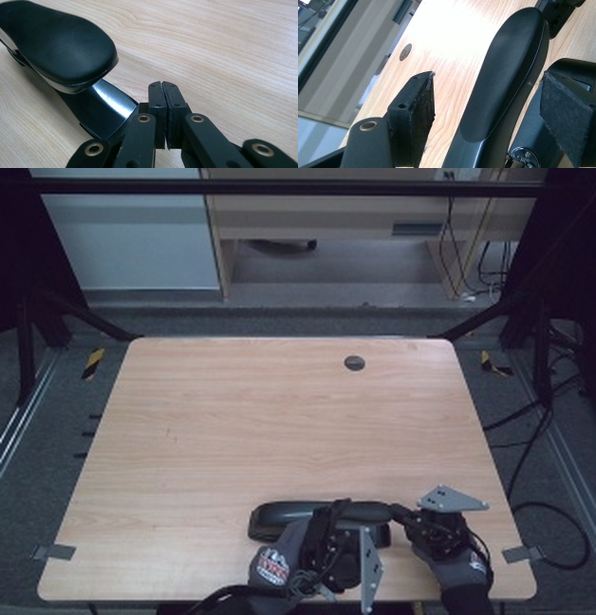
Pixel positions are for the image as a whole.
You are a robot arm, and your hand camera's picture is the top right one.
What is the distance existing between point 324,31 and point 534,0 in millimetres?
1132

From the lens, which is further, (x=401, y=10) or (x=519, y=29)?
(x=401, y=10)

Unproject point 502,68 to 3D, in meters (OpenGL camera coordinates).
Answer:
(0.035, 0.010, -0.126)

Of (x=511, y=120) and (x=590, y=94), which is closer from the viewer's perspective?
(x=590, y=94)

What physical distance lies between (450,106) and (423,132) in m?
0.22

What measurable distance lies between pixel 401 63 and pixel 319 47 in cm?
73.5

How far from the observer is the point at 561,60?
192mm

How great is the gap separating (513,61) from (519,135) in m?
0.10

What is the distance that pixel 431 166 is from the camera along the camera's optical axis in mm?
282

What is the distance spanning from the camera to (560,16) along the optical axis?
149 millimetres

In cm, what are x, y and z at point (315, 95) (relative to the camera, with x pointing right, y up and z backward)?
(-80.3, -6.8, -134.5)

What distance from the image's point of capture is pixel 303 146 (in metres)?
1.33

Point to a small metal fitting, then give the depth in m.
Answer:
(521, 162), 0.173 m

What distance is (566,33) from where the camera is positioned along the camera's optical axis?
210mm

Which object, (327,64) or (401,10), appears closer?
(327,64)

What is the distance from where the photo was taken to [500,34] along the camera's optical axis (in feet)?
0.45

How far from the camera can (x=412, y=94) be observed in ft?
0.27

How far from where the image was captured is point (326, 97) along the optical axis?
1.38 meters
